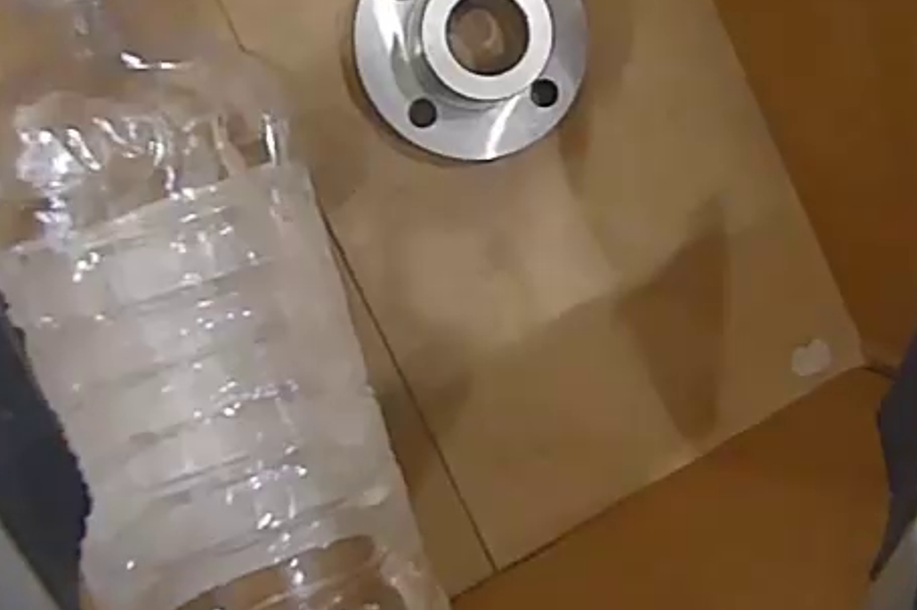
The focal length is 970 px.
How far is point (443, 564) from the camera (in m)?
0.246
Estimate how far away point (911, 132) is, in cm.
20.2
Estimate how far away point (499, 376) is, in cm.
24.6
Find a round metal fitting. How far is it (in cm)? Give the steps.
Pixel: (469, 39)
Endpoints: (352, 40), (586, 40)
Span in pixels = 586 − 352 = 234 px
Real span ≈ 5.7 cm
Distance from the camera = focal length × real span ÷ span in pixels = 970 × 5.7 ÷ 234 = 23.6 cm
